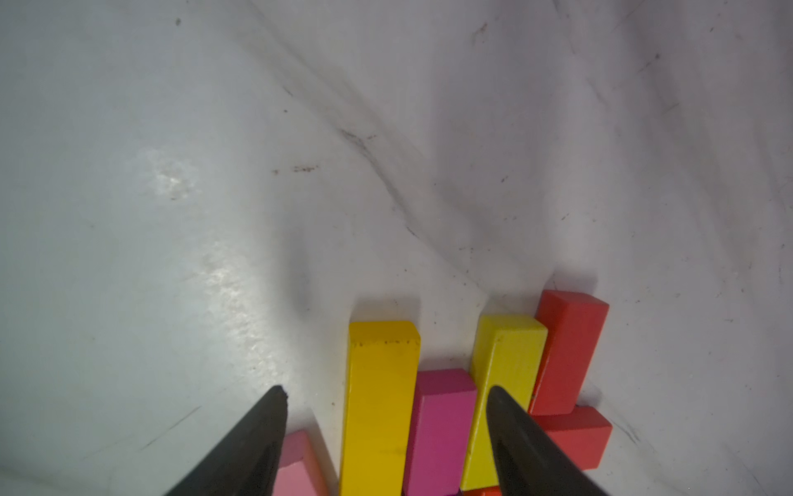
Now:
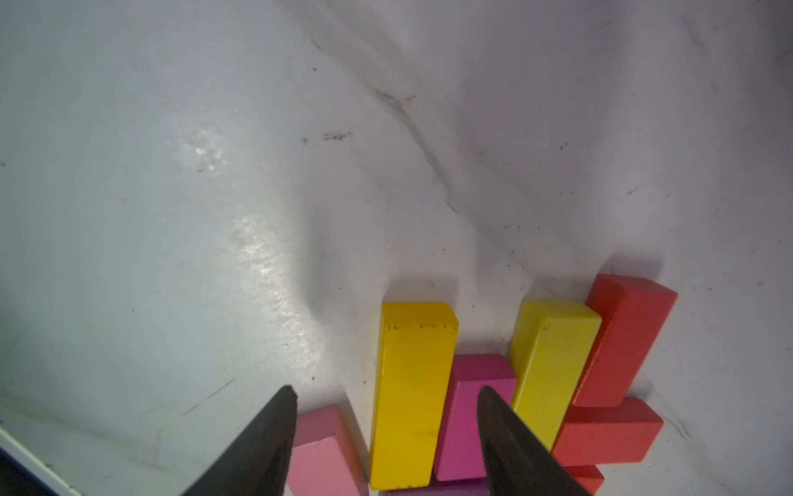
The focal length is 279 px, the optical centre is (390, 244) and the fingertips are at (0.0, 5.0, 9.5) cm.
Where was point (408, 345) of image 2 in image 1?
[374, 362]
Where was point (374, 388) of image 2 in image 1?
[343, 409]
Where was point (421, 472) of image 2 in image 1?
[392, 493]
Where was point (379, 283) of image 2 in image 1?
[346, 303]
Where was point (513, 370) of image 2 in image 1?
[474, 382]
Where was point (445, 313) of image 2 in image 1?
[408, 329]
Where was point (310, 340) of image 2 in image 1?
[278, 362]
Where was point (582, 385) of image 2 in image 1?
[537, 394]
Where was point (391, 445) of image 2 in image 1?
[361, 466]
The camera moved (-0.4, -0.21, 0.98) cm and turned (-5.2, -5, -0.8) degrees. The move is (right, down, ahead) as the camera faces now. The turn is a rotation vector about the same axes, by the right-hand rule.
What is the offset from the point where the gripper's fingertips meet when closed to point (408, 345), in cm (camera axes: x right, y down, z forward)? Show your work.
In image 1: (374, 362)
Lens distortion: small, but non-square pixels can throw off triangulation
Depth by eye ≈ 10.8 cm
Right of the camera ≈ 0.7 cm
Down from the camera ≈ 3.7 cm
Offset = (right, down, depth) − fingertips = (0.7, 3.7, 10.8) − (0.0, 5.0, 9.5) = (0.7, -1.3, 1.3) cm
Between the fingers? no
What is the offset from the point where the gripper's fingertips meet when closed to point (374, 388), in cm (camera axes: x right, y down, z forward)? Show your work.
In image 1: (343, 409)
Lens distortion: small
Without the rotation = (343, 409) rotated by (5.2, 5, 0.8) degrees = (367, 374)
Shift in y = 374 − 388 = -14 px
Pixels from centre = 374 − 244 = 130 px
Depth = (focal length × move down − pixels from centre × move ahead) ÷ shift = (279 × (-0.21) − 130 × 0.98) ÷ (-14) = (-58.59 − 127.4) ÷ (-14) = -185.99 ÷ (-14) = 13.3 cm
Right of the camera ≈ -0.7 cm
Down from the camera ≈ 6.4 cm
Offset = (right, down, depth) − fingertips = (-0.7, 6.4, 13.3) − (0.0, 5.0, 9.5) = (-0.7, 1.4, 3.8) cm
Between the fingers? no
